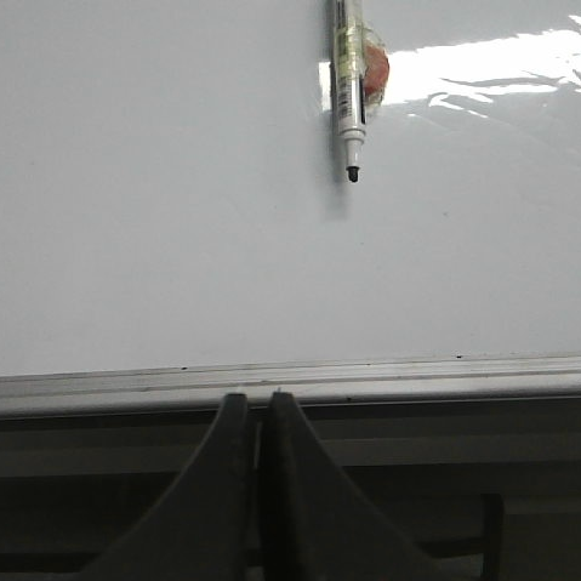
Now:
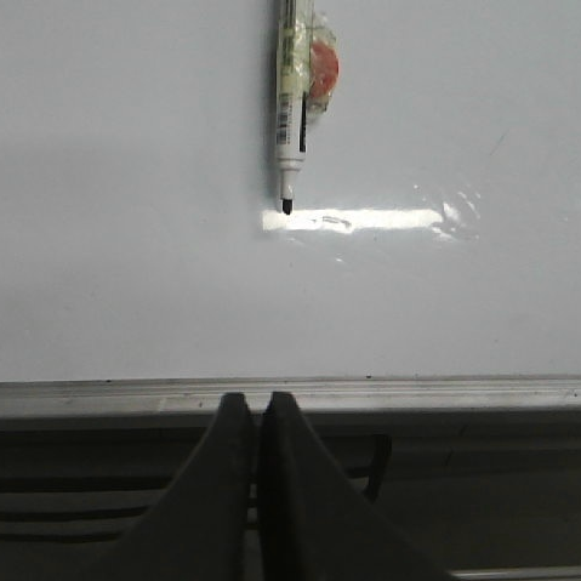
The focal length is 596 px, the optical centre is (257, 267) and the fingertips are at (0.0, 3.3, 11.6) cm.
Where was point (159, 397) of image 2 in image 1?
[236, 383]
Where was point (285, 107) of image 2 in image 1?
[343, 88]
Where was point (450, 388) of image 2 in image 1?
[555, 365]
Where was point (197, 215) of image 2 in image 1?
[267, 202]
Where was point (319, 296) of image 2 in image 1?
[396, 272]
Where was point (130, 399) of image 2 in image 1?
[206, 386]
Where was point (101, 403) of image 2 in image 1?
[177, 390]
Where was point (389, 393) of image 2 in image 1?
[485, 373]
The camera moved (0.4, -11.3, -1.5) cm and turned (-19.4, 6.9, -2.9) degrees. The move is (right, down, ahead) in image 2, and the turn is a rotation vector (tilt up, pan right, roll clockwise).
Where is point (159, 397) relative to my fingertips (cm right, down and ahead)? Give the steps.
In image 1: (236, 383)
Lens distortion: small
Without the rotation = (236, 383) rotated by (19.4, -6.9, 2.9) degrees = (163, 176)
Shift in y = 176 − 397 = -221 px
Pixels from centre = 176 − 267 = -91 px
Depth = (focal length × move down − pixels from centre × move ahead) ÷ shift = (596 × (-11.3) − (-91) × (-1.5)) ÷ (-221) = (-6734.8 − 136.5) ÷ (-221) = -6871.3 ÷ (-221) = 31.1 cm
Right of the camera = (x − centre x) × depth ÷ focal length = (159 − 257) × 31.1 ÷ 596 = -5.1 cm
Down from the camera = (y − centre y) × depth ÷ focal length = (397 − 267) × 31.1 ÷ 596 = 6.8 cm
From the fingertips = (right, down, depth) − fingertips = (-5.1, 6.8, 31.1) − (0.0, 3.3, 11.6) = (-5.1, 3.5, 19.5) cm
Would closing now pinch that exact spot? no
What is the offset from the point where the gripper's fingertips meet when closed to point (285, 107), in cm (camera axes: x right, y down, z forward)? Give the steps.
In image 1: (343, 88)
Lens distortion: small
Without the rotation = (343, 88) rotated by (19.4, -6.9, 2.9) degrees = (295, -160)
Shift in y = -160 − 107 = -267 px
Pixels from centre = -160 − 267 = -427 px
Depth = (focal length × move down − pixels from centre × move ahead) ÷ shift = (596 × (-11.3) − (-427) × (-1.5)) ÷ (-267) = (-6734.8 − 640.5) ÷ (-267) = -7375.3 ÷ (-267) = 27.6 cm
Right of the camera = (x − centre x) × depth ÷ focal length = (285 − 257) × 27.6 ÷ 596 = 1.3 cm
Down from the camera = (y − centre y) × depth ÷ focal length = (107 − 267) × 27.6 ÷ 596 = -7.4 cm
From the fingertips = (right, down, depth) − fingertips = (1.3, -7.4, 27.6) − (0.0, 3.3, 11.6) = (1.3, -10.7, 16.0) cm
Would closing now pinch that exact spot? no
